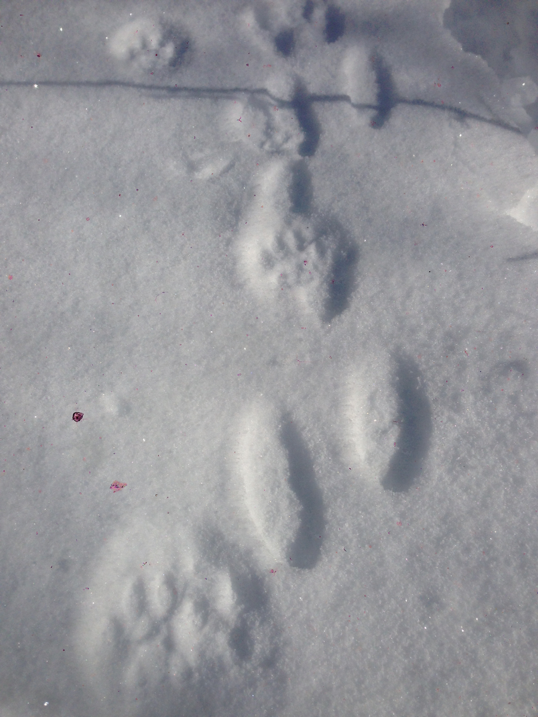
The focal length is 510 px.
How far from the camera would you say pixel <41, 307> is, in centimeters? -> ~30 cm
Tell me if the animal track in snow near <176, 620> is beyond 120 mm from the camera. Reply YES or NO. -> YES
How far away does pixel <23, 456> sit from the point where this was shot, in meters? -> ~0.29 m
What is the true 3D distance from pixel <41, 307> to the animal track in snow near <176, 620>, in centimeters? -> ~19 cm
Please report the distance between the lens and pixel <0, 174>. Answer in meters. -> ~0.30 m
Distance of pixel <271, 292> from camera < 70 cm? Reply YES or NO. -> YES
